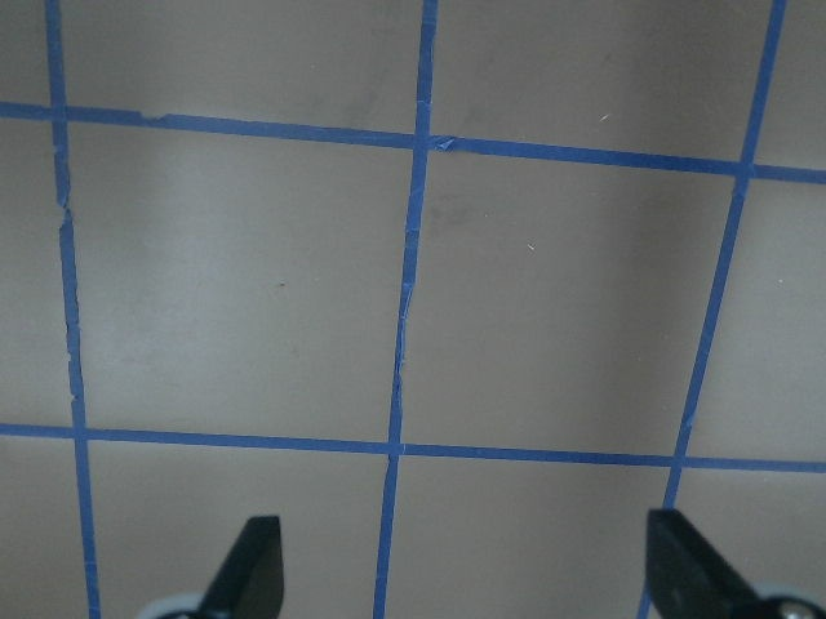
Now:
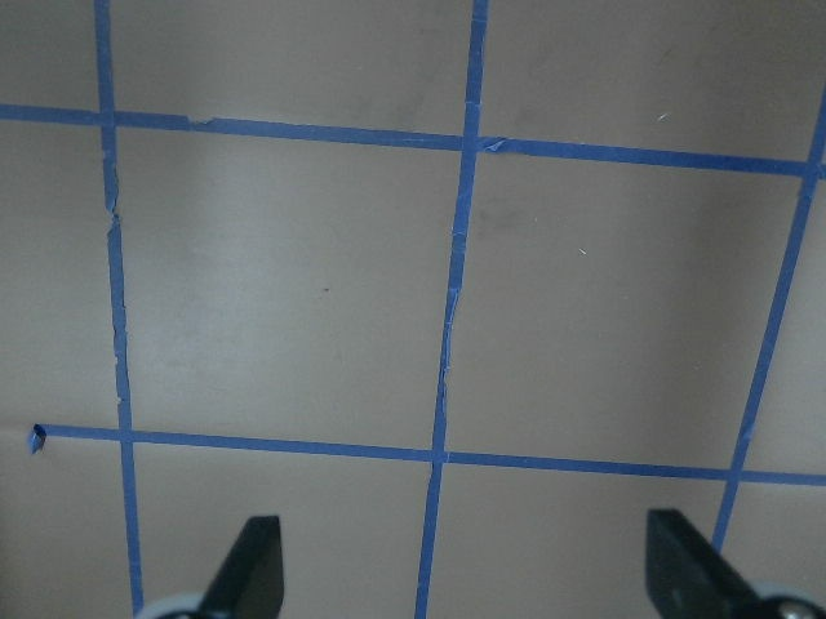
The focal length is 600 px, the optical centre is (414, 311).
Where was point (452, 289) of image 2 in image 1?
[406, 284]
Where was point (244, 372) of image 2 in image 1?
[200, 367]
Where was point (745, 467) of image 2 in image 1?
[687, 454]
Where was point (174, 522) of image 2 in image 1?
[130, 520]
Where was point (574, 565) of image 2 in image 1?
[528, 552]
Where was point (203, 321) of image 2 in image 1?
[158, 317]
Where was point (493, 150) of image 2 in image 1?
[444, 148]
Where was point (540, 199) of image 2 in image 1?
[489, 196]
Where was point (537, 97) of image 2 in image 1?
[485, 97]
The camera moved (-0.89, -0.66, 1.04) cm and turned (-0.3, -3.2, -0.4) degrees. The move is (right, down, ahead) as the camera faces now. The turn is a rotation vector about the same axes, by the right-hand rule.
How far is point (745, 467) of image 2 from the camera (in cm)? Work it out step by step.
Same point in image 1: (687, 454)
Lens distortion: small
With the camera's turn undone = (687, 454) rotated by (0.3, 3.2, 0.4) degrees = (727, 457)
Shift in x = 727 - 745 = -18 px
Pixels from centre = 727 - 414 = 313 px
Depth = (focal length × move right - pixels from centre × move ahead) / shift = (600 × (-0.89) - 313 × 1.04) / (-18) = (-534 - 325.52) / (-18) = -859.52 / (-18) = 47.8 cm
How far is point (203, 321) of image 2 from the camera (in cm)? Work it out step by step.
Same point in image 1: (158, 317)
Lens distortion: small
With the camera's turn undone = (158, 317) rotated by (0.3, 3.2, 0.4) degrees = (197, 312)
Shift in y = 312 - 321 = -9 px, too small to triangulate
Depth by eye ≈ 43.8 cm
